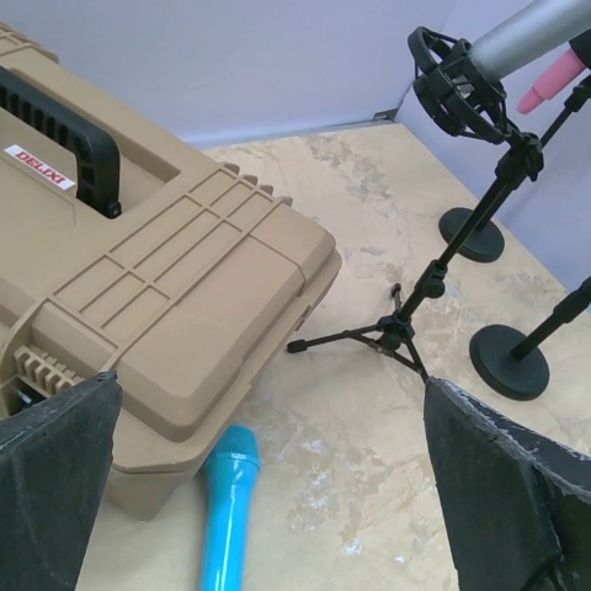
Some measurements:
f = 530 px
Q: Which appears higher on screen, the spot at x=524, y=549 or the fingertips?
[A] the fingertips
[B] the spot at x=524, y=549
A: [A]
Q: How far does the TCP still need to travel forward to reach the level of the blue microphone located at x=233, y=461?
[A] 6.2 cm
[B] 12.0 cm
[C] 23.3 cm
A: [B]
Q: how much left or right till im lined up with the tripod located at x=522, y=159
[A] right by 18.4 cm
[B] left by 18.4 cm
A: [A]
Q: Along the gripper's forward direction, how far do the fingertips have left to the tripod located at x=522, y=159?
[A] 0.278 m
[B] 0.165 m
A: [A]
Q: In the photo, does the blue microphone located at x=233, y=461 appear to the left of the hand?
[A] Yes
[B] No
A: [A]
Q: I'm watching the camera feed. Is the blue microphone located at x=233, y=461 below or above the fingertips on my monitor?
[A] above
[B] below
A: [B]
